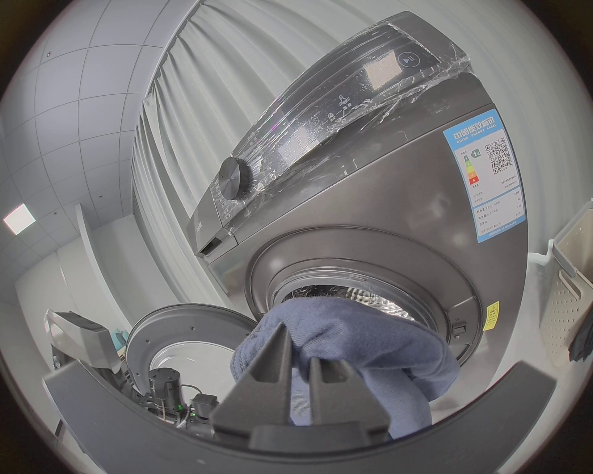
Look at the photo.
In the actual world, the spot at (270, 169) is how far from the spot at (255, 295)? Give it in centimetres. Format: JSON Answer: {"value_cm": 28.4}
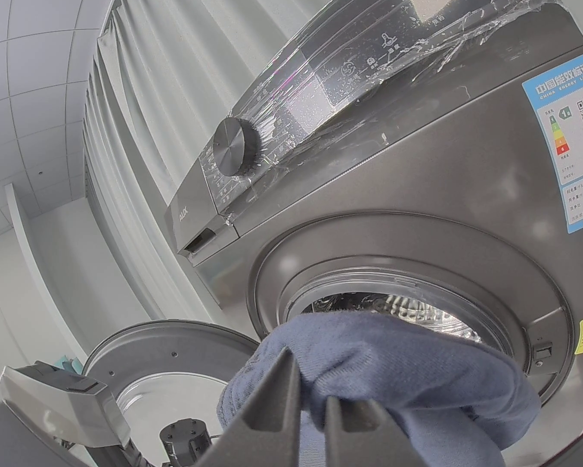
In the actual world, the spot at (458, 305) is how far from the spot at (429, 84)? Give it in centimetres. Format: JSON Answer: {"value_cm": 18.5}
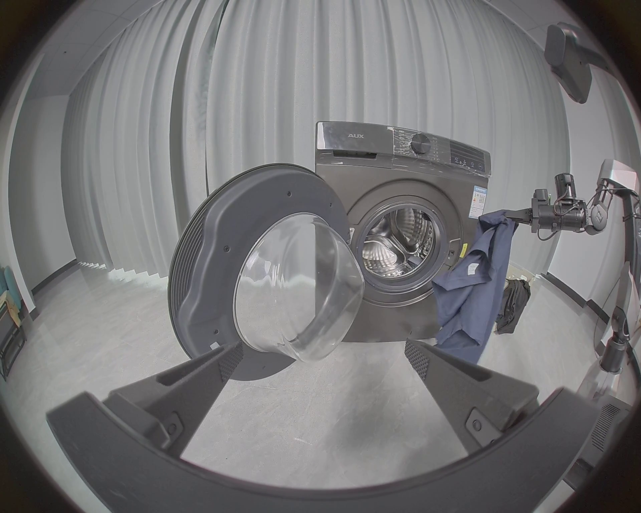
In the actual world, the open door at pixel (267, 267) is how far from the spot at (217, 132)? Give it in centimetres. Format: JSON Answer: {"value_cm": 108.8}
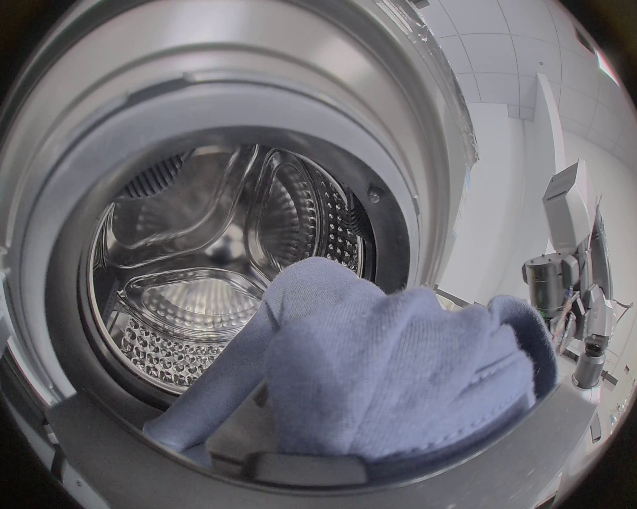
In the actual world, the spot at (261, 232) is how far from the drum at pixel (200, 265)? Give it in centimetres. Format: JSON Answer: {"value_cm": 14.4}
